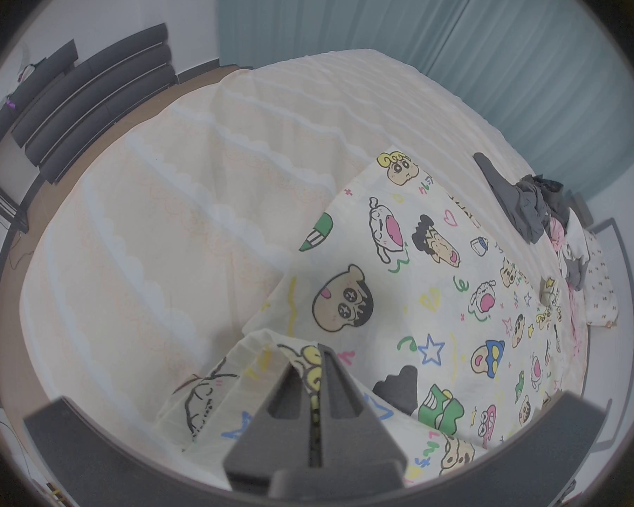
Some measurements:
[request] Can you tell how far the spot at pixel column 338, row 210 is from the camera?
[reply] Around 14.4 cm
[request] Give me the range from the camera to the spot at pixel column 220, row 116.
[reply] Around 17.0 cm
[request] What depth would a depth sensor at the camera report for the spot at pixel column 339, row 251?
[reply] Around 13.0 cm
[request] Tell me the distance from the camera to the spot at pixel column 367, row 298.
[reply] Around 12.2 cm
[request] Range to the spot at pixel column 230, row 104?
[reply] Around 18.3 cm
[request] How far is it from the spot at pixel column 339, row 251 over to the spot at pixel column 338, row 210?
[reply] Around 3.6 cm
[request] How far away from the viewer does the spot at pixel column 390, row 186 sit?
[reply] Around 17.1 cm
